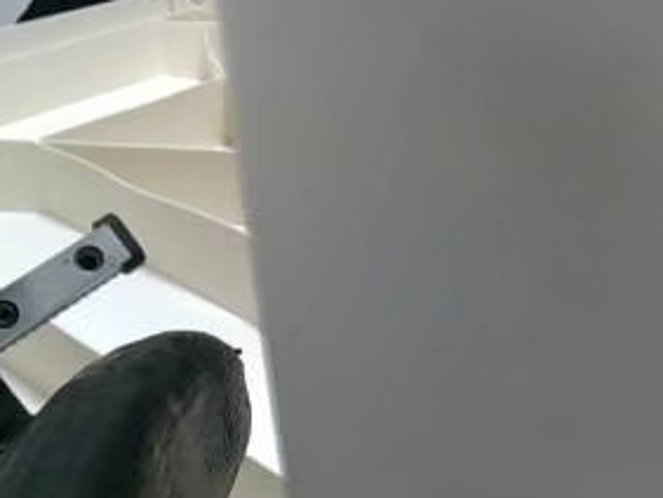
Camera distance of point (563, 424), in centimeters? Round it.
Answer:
7
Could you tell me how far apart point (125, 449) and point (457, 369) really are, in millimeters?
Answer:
26
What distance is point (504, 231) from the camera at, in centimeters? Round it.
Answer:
6
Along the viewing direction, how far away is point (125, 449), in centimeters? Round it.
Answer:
7
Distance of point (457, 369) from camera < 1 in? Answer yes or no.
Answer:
No.
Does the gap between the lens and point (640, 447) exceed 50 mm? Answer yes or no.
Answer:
Yes.
